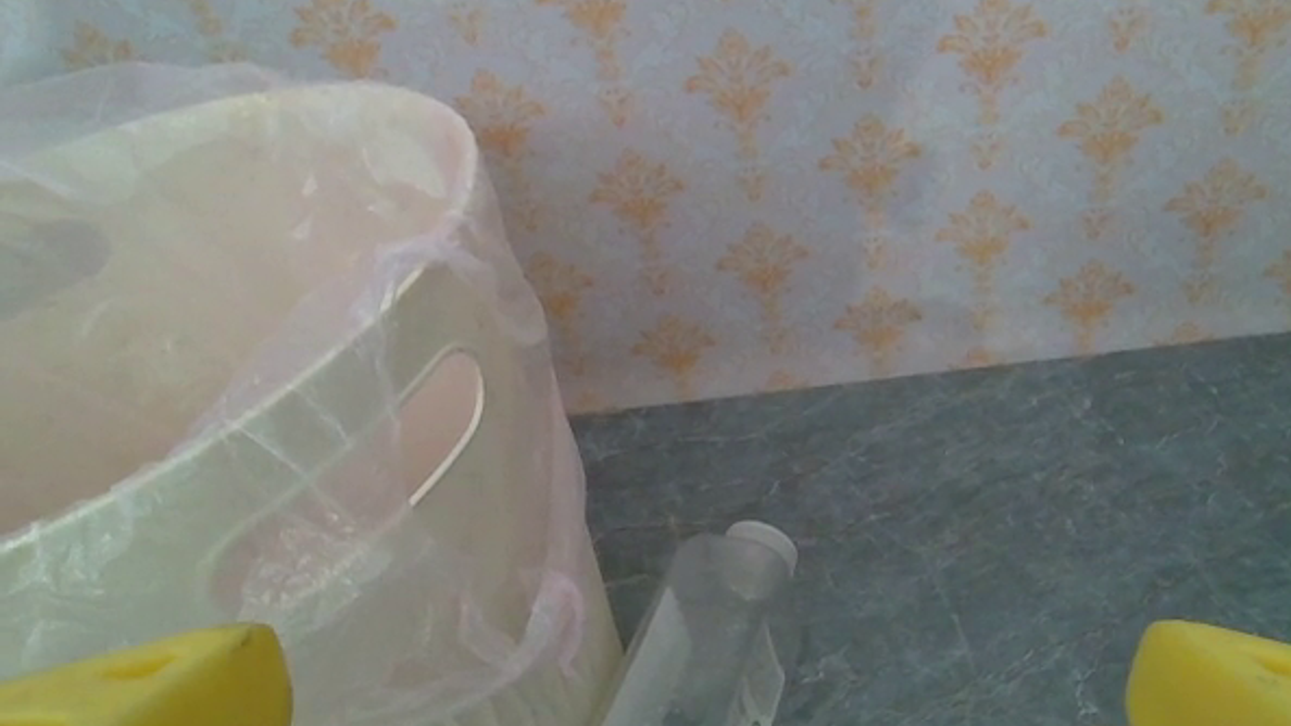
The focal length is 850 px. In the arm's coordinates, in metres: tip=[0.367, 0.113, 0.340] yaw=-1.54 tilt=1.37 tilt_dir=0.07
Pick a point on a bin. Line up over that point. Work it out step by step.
Bin: pixel (264, 548)
Where the gripper would land: below the picture
Offset right in the picture ≈ -0.114 m
Offset up in the picture ≈ 0.073 m
Picture right, in the arm's axes = (cos(yaw), sin(yaw)) = (cos(-1.54), sin(-1.54)) = (0.031, -1.000)
Picture up, in the arm's axes = (-sin(yaw), cos(yaw)) = (1.000, 0.031)
Move = offset right × picture right + offset up × picture up = -0.114 × (0.031, -1.000) + 0.073 × (1.000, 0.031) = (0.069, 0.116) m
New position = tip + move = (0.367, 0.113) + (0.069, 0.116) = (0.436, 0.229) m
Distance to move = √(0.069² + 0.116²) = 0.135 m
Lined up already (within 0.02 m)? 0.135 ≥ 0.02, so no
